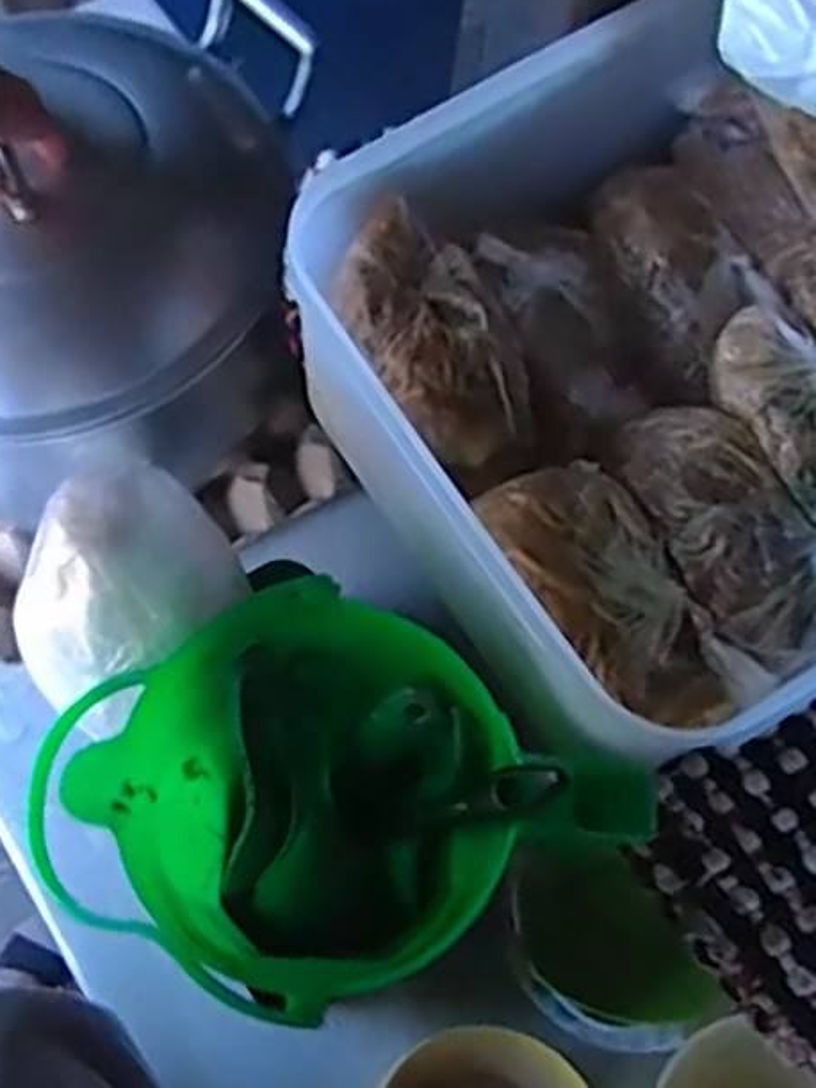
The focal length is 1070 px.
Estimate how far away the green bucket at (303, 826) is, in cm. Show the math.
Endpoints: (26, 822), (653, 790)
True size ≈ 28.2 cm
Size in pixels = √((653 − 26)² + (822 − 790)²) = 628 px
Distance = focal length × true size ÷ size in pixels = 1070 × 28.2 ÷ 628 = 48.0 cm
